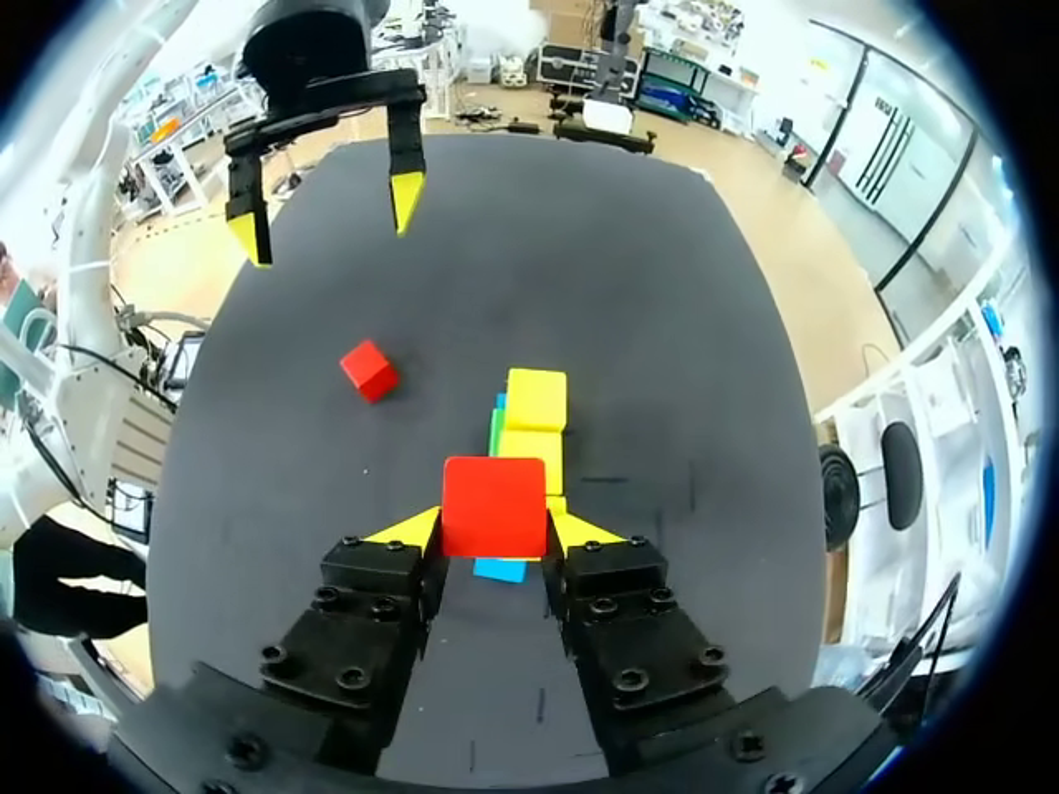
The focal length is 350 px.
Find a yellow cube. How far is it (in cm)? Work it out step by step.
Location: (535, 392)
Edges: (507, 398), (567, 402)
Span in the image = sqrt((567 - 507)^2 + (402 - 398)^2) = 60 px
Real span ≈ 3.0 cm
Distance from the camera = focal length * real span / span in the image = 350 * 3.0 / 60 = 17.5 cm
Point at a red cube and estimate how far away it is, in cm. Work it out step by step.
Location: (493, 511)
Edges: (442, 507), (545, 507)
Span in the image = 545 - 442 = 103 px
Real span ≈ 2.9 cm
Distance from the camera = focal length * real span / span in the image = 350 * 2.9 / 103 = 9.9 cm
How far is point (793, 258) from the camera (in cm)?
162.4
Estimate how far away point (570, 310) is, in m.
0.314
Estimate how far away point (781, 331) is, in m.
0.323
